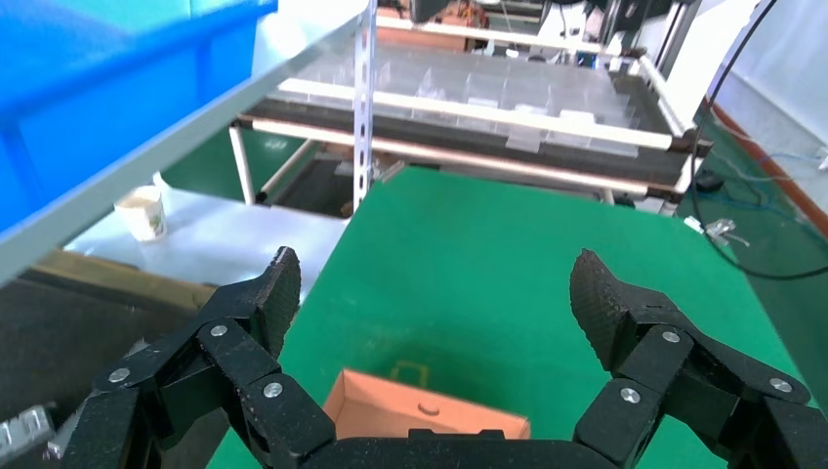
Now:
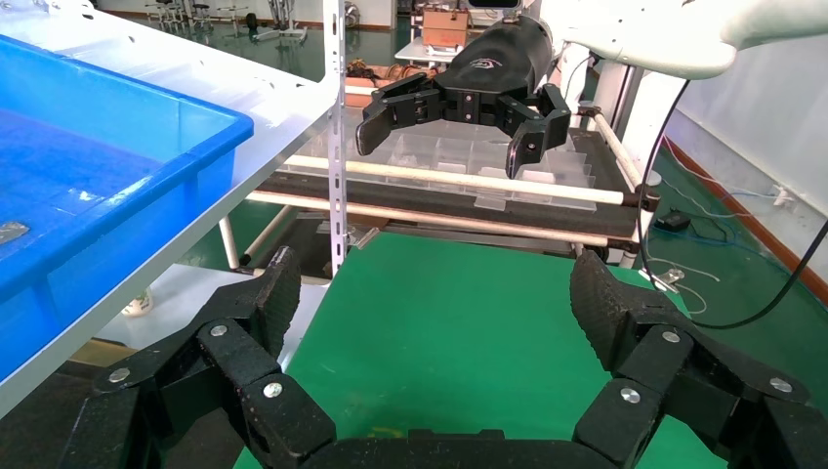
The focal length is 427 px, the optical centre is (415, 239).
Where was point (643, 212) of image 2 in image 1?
[691, 159]
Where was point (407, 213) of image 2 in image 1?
[434, 151]
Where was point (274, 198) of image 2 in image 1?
[293, 130]
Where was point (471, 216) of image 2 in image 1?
[502, 156]
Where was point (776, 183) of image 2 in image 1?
[824, 145]
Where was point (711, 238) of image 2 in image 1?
[744, 202]
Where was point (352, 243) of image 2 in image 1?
[376, 177]
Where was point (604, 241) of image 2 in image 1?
[644, 190]
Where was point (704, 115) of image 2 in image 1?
[751, 70]
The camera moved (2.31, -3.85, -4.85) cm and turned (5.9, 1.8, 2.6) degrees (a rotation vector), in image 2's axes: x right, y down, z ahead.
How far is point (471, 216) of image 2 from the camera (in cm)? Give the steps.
Match in image 1: (502, 156)
Lens distortion: small
With the camera's turn undone = (502, 156) rotated by (-5.9, -1.8, -2.6) degrees = (484, 198)
Disparity in y = 198 - 216 = -18 px
Pixels from centre = 198 - 239 = -41 px
Depth = (focal length * move down - pixels from centre * move ahead) / disparity = (427 * (-3.85) - (-41) * (-4.85)) / (-18) = (-1643.95 - 198.85) / (-18) = -1842.8 / (-18) = 102.4 cm
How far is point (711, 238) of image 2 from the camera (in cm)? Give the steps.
Match in image 1: (744, 202)
Lens distortion: small
With the camera's turn undone = (744, 202) rotated by (-5.9, -1.8, -2.6) degrees = (721, 232)
Disparity in x = 721 - 711 = 10 px
Pixels from centre = 721 - 415 = 306 px
Depth = (focal length * move right - pixels from centre * move ahead) / disparity = (427 * 2.31 - 306 * (-4.85)) / 10 = (986.37 - (-1484.1)) / 10 = 2470.47 / 10 = 247.0 cm
